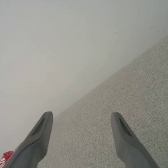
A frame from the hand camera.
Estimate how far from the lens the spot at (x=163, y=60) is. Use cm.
Seen from the camera, the spot at (x=163, y=60) lies at a depth of 25.2 cm.
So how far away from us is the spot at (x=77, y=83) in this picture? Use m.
The range from the camera to the spot at (x=77, y=83) is 0.562 m.
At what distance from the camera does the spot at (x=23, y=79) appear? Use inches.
From where the picture was taken, the spot at (x=23, y=79) is about 22.2 in away.
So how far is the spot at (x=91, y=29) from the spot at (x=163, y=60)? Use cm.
The actual distance between the spot at (x=91, y=29) and the spot at (x=163, y=60) is close to 26.4 cm.
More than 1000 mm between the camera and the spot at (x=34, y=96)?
no
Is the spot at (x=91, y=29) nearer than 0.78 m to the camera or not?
yes
